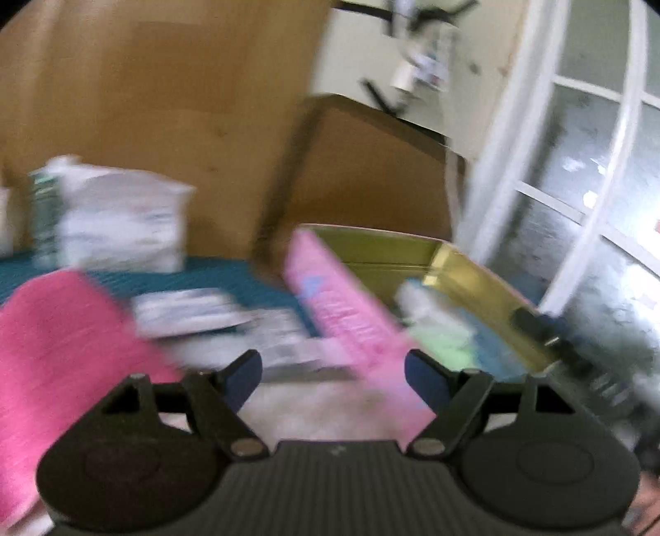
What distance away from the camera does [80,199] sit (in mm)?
235

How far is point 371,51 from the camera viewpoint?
36.3 centimetres

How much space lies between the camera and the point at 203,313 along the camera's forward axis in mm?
228

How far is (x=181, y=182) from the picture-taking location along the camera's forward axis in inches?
14.16

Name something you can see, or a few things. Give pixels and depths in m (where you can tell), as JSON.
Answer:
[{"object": "pink towel", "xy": [61, 350]}, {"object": "white-framed window", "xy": [577, 186]}, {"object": "pink tin", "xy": [343, 313], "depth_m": 0.266}, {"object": "white tissue pack", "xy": [119, 223], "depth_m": 0.262}]

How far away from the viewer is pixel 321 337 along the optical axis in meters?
0.27

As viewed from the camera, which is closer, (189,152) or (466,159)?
(189,152)

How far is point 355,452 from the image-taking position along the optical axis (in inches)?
2.28

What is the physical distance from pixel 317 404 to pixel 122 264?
0.26 meters

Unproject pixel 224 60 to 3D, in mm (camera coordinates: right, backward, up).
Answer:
(-143, -292, 282)

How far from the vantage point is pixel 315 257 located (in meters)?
0.30

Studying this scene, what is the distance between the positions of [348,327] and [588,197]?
45.1cm

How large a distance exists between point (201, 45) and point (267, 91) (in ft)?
0.38

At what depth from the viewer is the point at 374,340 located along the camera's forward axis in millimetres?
233

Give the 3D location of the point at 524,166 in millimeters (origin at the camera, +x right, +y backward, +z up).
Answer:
(367, -492, 230)

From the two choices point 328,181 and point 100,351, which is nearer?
point 100,351

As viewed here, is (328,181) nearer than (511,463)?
No

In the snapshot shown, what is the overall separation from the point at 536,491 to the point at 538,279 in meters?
0.55
